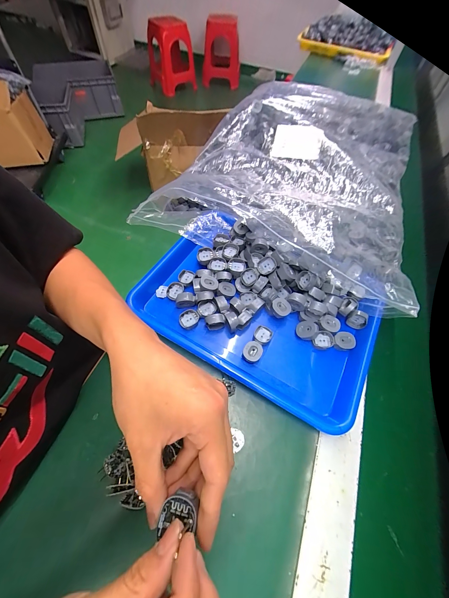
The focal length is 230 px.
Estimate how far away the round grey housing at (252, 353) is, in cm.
32.1
